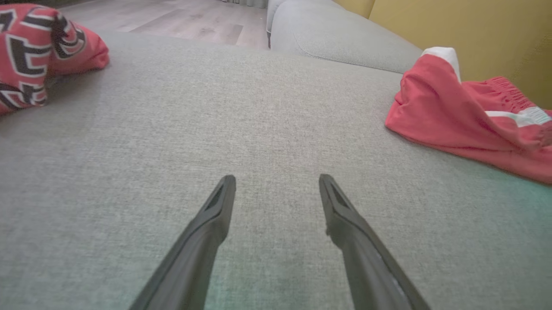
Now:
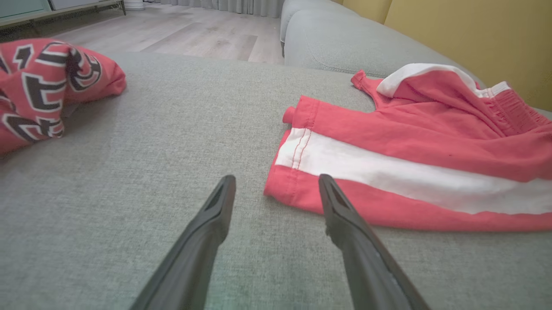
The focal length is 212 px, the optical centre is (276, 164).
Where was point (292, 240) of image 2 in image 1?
[273, 198]
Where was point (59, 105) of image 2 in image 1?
[43, 70]
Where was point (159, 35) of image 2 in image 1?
[140, 20]
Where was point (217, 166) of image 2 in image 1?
[202, 134]
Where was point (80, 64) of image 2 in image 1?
[66, 30]
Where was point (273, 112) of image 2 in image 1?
[257, 89]
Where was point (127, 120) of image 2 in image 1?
[112, 92]
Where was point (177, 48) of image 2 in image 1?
[159, 35]
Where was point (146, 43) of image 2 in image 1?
[126, 28]
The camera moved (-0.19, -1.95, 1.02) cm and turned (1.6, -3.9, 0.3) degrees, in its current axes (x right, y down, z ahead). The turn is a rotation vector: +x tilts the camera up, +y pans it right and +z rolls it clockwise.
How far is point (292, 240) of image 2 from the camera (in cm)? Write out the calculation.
Same point in image 1: (273, 198)
Lens distortion: small
Without the rotation = (273, 198) rotated by (-1.6, 3.9, -0.3) degrees = (288, 204)
Shift in y = 204 - 240 = -36 px
Pixels from centre = 204 - 164 = 40 px
Depth = (focal length * move down - pixels from centre * move ahead) / shift = (212 * (-1.95) - 40 * 1.02) / (-36) = (-413.4 - 40.8) / (-36) = -454.2 / (-36) = 12.6 cm
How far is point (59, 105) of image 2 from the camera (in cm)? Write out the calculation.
Same point in image 1: (43, 70)
Lens distortion: too large to triangulate
Estimated depth ~ 14.1 cm
